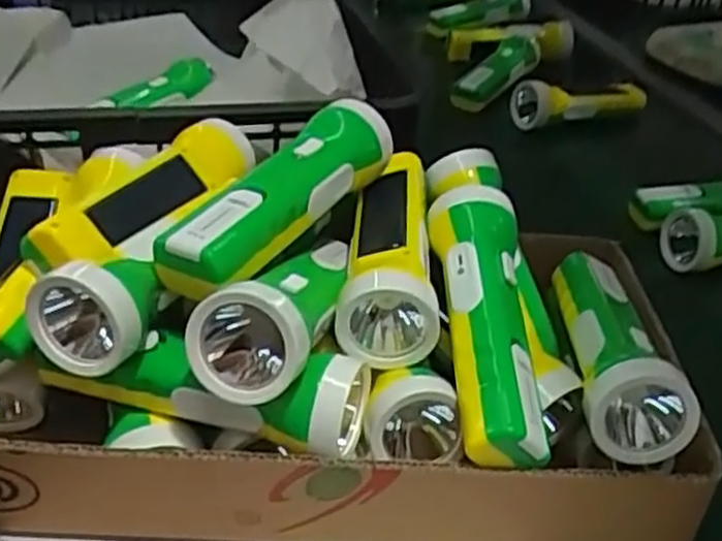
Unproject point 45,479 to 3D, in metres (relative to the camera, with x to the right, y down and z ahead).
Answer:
(-0.148, 0.099, 0.385)

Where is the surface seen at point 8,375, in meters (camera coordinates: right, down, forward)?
(-0.177, 0.053, 0.412)

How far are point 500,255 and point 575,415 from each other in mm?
99

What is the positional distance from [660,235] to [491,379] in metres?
0.35

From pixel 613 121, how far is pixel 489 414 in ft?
2.07

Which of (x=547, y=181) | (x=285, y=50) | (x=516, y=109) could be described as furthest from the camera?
(x=547, y=181)

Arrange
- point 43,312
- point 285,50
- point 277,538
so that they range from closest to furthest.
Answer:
1. point 43,312
2. point 277,538
3. point 285,50

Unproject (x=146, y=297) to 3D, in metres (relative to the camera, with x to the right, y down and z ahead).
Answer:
(-0.107, 0.014, 0.405)

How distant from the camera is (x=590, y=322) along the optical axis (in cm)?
44.3

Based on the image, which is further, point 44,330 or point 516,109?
point 516,109

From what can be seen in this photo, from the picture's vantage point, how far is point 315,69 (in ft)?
1.96

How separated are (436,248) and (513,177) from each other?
49.7cm

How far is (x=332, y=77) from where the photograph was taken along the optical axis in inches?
23.78

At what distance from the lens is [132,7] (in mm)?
1074

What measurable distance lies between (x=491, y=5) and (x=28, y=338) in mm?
809

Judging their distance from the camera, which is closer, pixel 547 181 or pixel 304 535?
pixel 304 535

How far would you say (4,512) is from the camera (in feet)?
1.32

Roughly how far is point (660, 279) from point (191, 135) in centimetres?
39.7

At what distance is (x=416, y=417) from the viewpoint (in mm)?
418

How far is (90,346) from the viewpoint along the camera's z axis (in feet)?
1.25

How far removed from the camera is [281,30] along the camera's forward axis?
1.887 ft

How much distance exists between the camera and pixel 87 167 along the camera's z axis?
506 millimetres

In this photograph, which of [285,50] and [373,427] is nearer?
[373,427]
